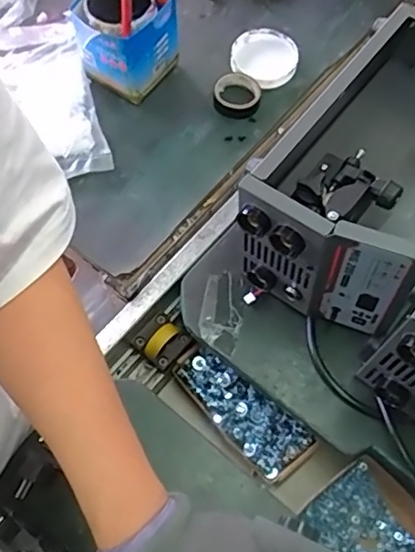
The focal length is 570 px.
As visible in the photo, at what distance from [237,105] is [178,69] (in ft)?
0.322

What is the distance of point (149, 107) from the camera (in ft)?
2.483

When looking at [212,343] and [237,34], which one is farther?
[237,34]

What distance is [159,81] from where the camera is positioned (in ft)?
2.505

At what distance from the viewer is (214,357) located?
0.641 metres

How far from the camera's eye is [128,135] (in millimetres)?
741

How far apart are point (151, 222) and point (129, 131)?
0.137 metres

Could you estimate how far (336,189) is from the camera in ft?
1.752

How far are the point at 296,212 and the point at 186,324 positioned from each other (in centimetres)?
19.4

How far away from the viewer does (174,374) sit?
0.642 meters

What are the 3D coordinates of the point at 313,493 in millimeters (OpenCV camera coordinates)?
(112, 232, 594)

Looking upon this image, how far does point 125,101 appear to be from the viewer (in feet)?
2.457

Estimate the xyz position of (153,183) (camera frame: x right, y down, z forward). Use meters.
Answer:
(-0.064, -0.108, 0.689)

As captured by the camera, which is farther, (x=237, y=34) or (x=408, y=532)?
(x=237, y=34)

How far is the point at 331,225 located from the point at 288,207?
0.040m

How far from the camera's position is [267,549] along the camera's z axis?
354 mm

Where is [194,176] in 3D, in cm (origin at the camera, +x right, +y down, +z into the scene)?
(-1.6, -12.0, 71.1)

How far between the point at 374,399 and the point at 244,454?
15.1cm

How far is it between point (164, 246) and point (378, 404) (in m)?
0.294

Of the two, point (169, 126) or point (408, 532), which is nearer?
point (408, 532)

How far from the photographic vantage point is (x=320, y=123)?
70.2 centimetres
